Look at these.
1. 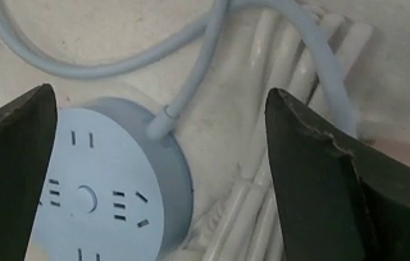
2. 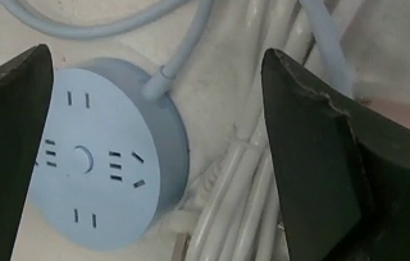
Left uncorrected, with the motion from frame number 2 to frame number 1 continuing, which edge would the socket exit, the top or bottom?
Bottom
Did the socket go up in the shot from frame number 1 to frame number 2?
Yes
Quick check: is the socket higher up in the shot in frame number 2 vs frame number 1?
Yes
